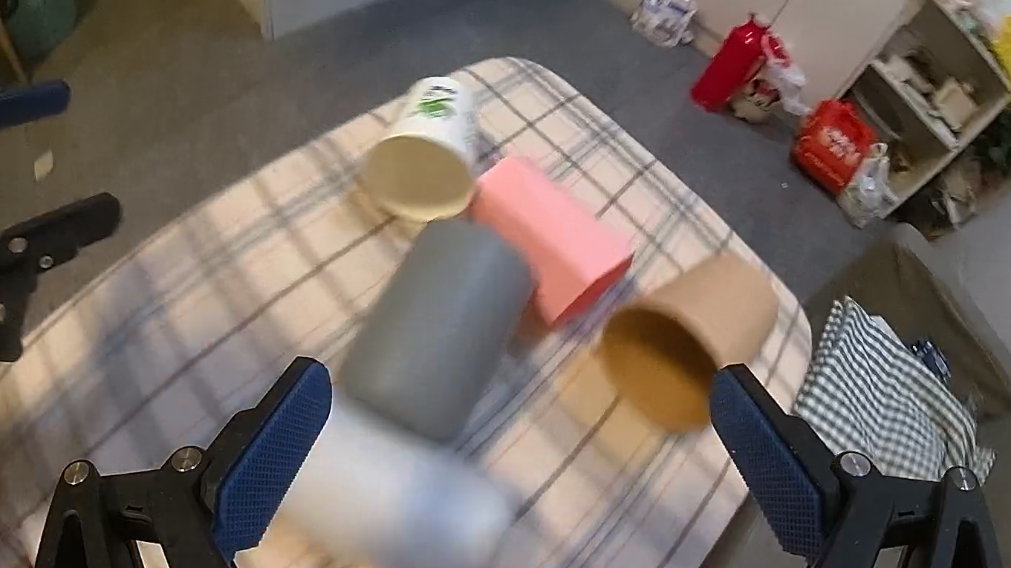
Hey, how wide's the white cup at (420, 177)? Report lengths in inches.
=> That'd be about 2 in.
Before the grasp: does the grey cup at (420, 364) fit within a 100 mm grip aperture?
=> yep
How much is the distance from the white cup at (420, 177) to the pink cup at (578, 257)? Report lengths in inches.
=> Around 4 in, point to point.
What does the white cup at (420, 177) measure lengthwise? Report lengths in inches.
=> 4 in end to end.
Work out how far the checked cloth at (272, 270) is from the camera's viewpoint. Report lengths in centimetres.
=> It's about 25 cm away.
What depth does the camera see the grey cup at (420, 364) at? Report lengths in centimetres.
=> Looks like 19 cm.
